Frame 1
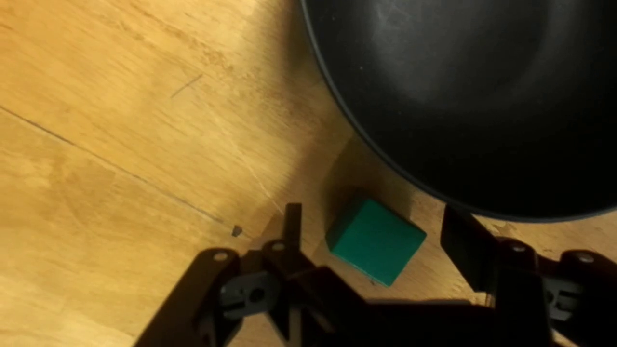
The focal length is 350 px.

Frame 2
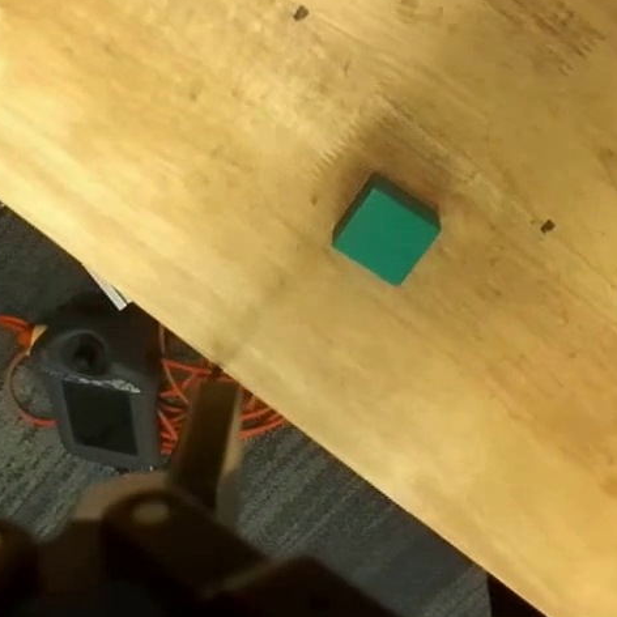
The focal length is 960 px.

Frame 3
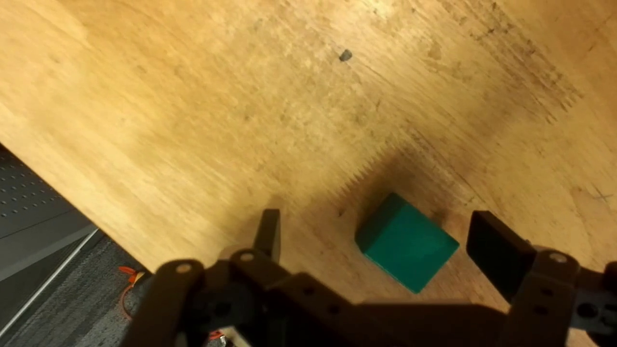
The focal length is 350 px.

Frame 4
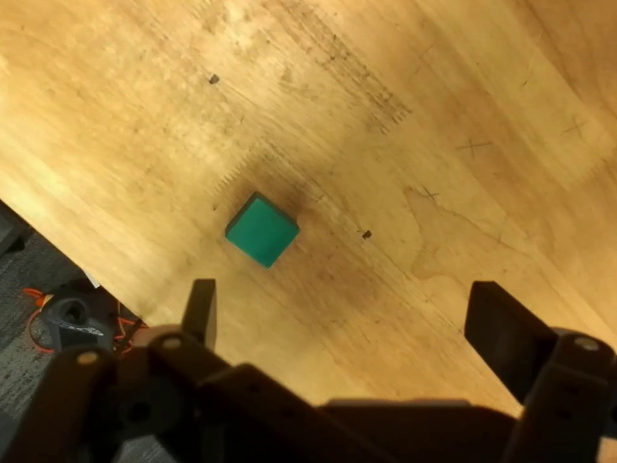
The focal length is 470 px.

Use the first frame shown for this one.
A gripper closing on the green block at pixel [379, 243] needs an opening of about 4.0 cm.
